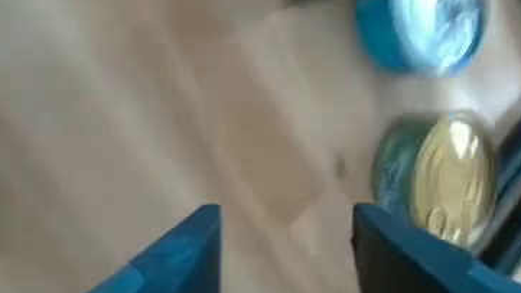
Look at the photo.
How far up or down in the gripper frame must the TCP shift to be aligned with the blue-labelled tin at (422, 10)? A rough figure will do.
Up by 3 centimetres.
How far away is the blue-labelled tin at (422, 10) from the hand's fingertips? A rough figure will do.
21 centimetres.
